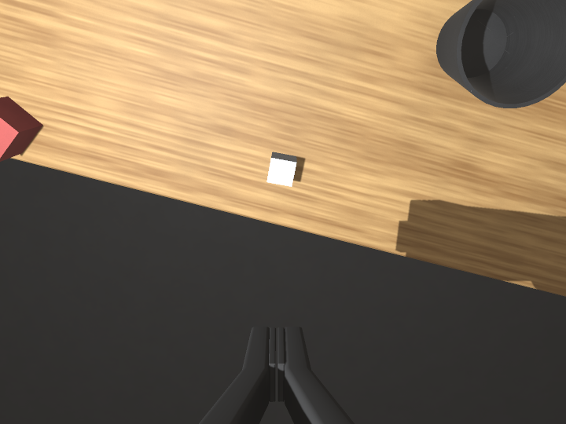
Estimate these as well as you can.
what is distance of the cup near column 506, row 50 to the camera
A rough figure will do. 14 in
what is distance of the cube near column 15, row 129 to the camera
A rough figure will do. 14 in
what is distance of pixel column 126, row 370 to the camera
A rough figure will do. 51 in
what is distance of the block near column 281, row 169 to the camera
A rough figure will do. 15 in
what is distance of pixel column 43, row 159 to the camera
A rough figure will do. 16 in
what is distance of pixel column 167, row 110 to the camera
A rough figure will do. 15 in
